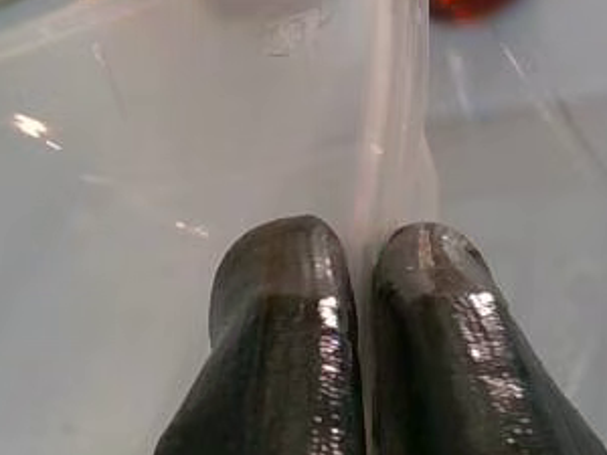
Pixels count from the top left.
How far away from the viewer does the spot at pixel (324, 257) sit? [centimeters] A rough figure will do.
Roughly 8 centimeters from the viewpoint.

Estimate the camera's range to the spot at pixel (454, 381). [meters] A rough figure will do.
About 0.07 meters.

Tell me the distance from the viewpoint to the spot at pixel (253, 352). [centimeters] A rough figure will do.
Looks like 7 centimeters.

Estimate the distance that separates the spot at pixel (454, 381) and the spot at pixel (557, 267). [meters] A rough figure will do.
My estimate is 0.14 meters.

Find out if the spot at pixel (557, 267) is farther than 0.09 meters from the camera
Yes

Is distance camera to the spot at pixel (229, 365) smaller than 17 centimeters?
Yes

